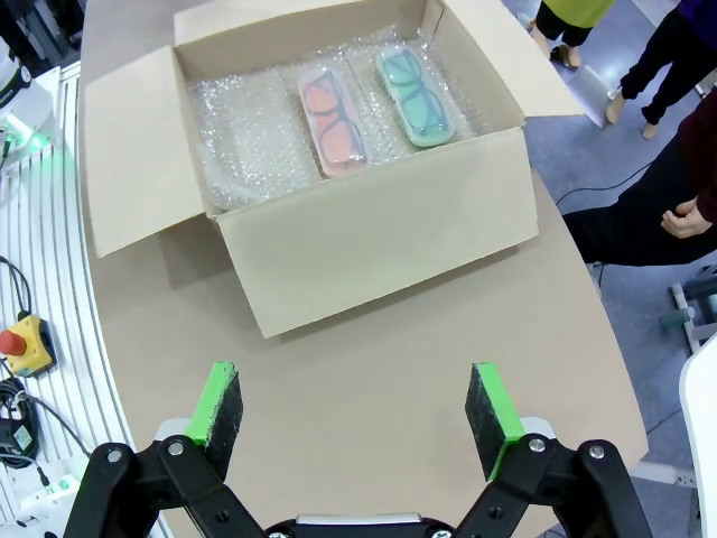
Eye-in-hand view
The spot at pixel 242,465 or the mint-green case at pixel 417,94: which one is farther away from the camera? The mint-green case at pixel 417,94, I'd say.
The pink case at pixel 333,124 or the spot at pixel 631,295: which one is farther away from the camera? The spot at pixel 631,295, I'd say.
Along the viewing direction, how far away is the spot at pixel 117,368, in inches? Roughly 15.9 inches.
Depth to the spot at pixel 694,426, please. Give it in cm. Roughly 44.1 centimetres from the viewpoint.
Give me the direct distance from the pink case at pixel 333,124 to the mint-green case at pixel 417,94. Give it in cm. Looks like 11.8 centimetres.
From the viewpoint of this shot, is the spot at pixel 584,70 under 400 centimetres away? yes
